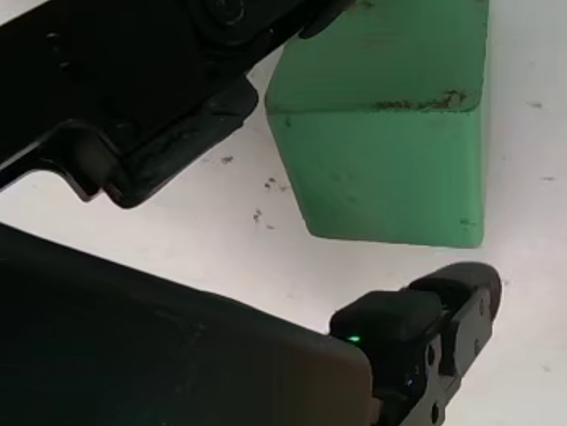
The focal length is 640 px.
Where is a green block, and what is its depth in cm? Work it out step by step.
Position in the image: (376, 103)
Edge pixels: (266, 109), (486, 113)
Span in the image = √((486 - 266)² + (113 - 109)²) = 220 px
True span ≈ 4.8 cm
Depth = focal length × true span / span in the image = 640 × 4.8 / 220 = 14.0 cm
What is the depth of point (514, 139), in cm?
20.2
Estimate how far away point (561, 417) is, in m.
0.345
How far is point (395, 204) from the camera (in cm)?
15.8
